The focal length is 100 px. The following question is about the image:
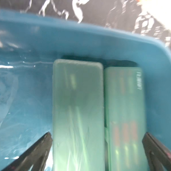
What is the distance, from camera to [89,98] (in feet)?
0.419

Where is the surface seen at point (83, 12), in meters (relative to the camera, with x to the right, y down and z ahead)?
(-0.002, -0.119, 0.166)

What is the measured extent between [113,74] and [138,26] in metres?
0.141

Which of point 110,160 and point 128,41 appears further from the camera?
point 110,160

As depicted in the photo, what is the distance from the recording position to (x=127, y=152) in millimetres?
142

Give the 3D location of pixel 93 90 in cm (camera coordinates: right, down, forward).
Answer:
(1.1, 0.7, 12.9)

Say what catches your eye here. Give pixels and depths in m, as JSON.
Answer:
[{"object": "blue tub", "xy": [161, 89], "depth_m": 0.123}]

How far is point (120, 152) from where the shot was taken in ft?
0.459

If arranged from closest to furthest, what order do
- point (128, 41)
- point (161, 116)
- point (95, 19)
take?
1. point (128, 41)
2. point (161, 116)
3. point (95, 19)

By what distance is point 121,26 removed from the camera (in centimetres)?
18.2

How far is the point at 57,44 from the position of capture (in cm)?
11.8

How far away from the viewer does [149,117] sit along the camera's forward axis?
0.472ft

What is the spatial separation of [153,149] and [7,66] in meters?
0.182

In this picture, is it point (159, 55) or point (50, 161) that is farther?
point (50, 161)

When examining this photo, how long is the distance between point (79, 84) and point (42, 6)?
0.128 m

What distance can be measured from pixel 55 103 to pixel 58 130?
1.18 inches

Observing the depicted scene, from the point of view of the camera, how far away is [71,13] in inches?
6.34

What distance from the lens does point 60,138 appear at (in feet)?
0.392
